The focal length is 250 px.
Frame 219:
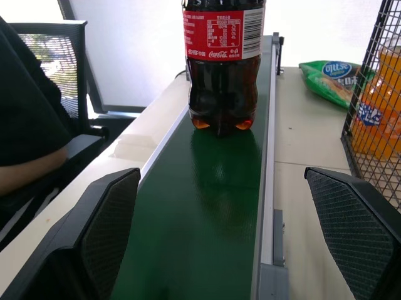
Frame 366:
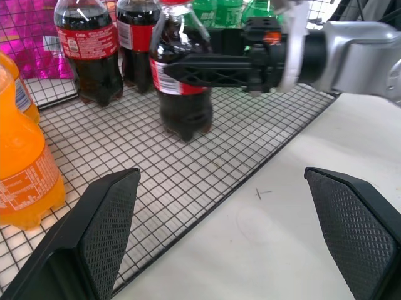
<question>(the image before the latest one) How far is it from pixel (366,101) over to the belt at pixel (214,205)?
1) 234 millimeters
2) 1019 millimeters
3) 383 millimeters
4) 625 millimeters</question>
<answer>1) 234 millimeters</answer>
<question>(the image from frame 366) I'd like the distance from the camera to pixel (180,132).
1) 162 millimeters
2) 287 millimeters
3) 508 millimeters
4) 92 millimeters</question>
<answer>2) 287 millimeters</answer>
